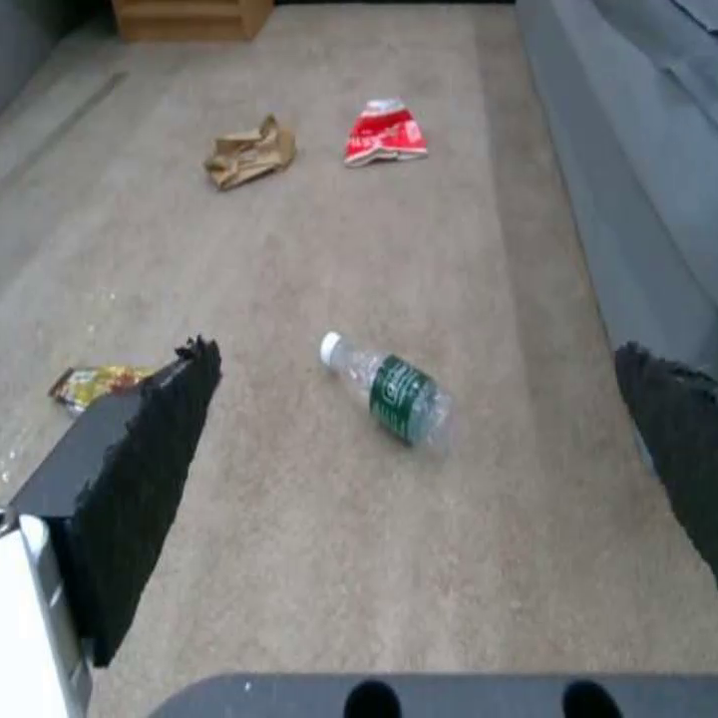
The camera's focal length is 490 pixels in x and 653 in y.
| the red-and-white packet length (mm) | 147 |
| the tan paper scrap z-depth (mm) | 926 |
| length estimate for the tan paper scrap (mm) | 177 |
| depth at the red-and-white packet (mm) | 980 |
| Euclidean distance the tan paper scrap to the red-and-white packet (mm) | 275 |
